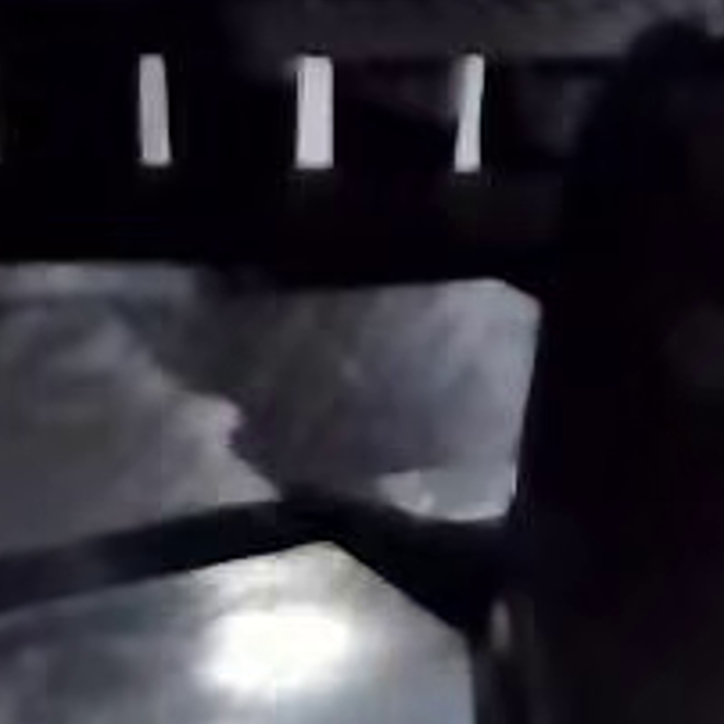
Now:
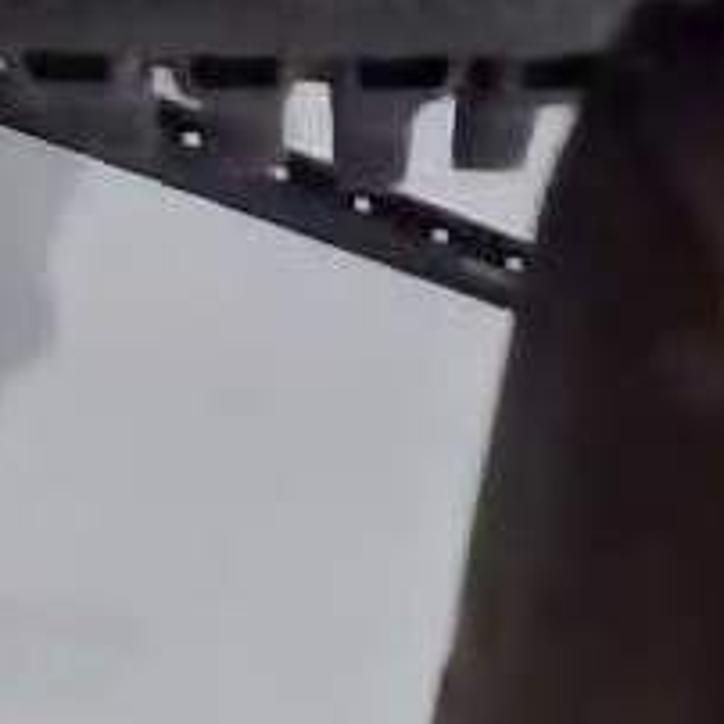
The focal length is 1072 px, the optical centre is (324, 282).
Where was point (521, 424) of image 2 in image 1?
on the gripper
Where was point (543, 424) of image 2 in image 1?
on the gripper
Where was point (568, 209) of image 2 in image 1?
on the gripper
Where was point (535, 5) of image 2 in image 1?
on the gripper
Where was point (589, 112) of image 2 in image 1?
on the gripper
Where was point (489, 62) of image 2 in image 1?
on the gripper
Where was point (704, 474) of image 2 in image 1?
on the gripper
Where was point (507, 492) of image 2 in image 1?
on the gripper
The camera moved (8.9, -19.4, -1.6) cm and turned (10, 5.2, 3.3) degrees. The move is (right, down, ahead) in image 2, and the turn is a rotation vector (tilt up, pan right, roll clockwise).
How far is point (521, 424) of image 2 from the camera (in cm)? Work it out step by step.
Same point in image 1: it moves with the camera, so can't triangulate
Depth by eye ~ 6.3 cm
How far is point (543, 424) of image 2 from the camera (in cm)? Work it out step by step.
Same point in image 1: it moves with the camera, so can't triangulate
Depth by eye ~ 6.1 cm
